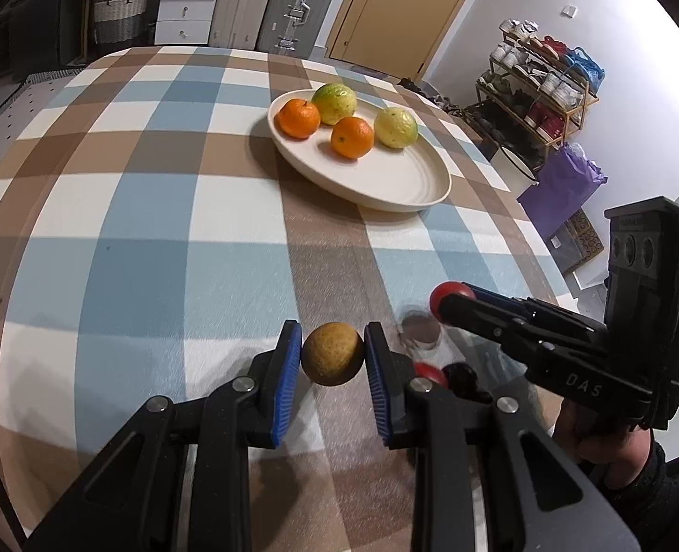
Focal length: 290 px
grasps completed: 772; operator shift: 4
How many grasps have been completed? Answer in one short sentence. 772 grasps have been completed.
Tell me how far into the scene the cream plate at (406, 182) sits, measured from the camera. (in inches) 12.2 inches.
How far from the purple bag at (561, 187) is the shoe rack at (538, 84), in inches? 25.0 inches.
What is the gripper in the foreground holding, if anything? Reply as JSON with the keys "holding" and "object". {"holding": true, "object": "small brownish-yellow round fruit"}
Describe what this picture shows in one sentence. A black gripper with blue-edged fingers holds a small round brownish-yellow fruit over a checked tablecloth, with a plate of fruit further back, a second hand-held gripper at the right and a shoe rack in the background.
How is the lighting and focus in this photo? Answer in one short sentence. The indoor lighting is adequate and the scene is mostly clear, though some details look a little soft.
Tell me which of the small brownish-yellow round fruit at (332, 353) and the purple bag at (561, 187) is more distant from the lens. The purple bag.
